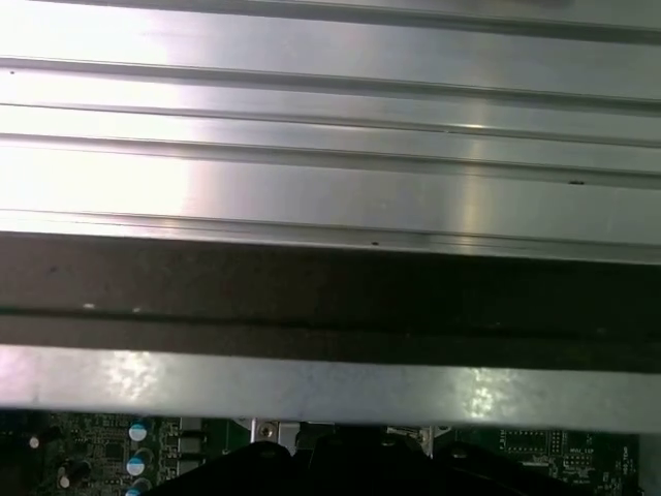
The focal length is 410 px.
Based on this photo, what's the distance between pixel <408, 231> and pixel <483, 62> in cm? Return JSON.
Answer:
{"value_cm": 10.1}
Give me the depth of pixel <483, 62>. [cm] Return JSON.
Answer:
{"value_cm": 22.1}
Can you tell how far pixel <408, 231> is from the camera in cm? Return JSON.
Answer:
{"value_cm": 22.4}
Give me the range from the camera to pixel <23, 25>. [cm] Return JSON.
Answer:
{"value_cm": 21.4}
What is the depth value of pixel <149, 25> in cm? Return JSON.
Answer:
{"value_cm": 21.6}
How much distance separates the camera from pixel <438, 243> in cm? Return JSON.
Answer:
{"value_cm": 22.5}
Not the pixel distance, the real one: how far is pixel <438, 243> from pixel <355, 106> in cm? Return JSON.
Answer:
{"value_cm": 8.6}
